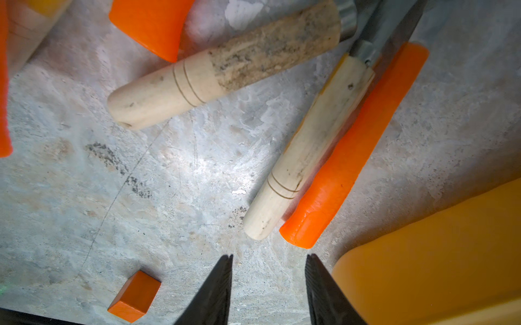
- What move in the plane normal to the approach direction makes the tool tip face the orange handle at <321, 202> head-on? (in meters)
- 0.038 m to the right / 0.006 m up
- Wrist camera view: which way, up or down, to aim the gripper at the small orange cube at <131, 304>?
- down
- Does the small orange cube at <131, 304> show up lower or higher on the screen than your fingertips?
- lower
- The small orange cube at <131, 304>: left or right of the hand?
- left
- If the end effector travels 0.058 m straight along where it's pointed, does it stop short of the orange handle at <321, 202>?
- no
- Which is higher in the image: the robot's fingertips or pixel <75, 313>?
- the robot's fingertips
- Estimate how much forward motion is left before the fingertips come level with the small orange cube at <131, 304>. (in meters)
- around 0.038 m
